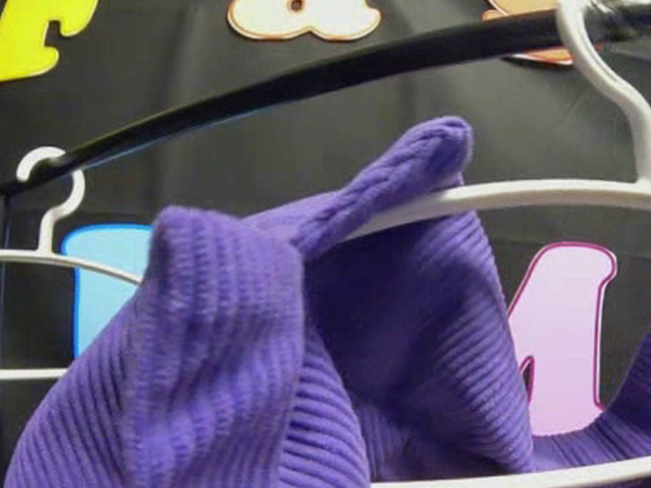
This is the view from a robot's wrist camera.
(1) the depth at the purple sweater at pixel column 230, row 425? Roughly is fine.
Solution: 9cm.
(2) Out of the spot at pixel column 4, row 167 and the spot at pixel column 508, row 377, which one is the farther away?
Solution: The spot at pixel column 4, row 167.
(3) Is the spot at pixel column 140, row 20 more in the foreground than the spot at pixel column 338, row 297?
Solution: No.
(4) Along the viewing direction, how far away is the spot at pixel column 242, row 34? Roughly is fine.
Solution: 78cm.
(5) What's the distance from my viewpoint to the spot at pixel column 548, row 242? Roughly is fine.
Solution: 68cm.
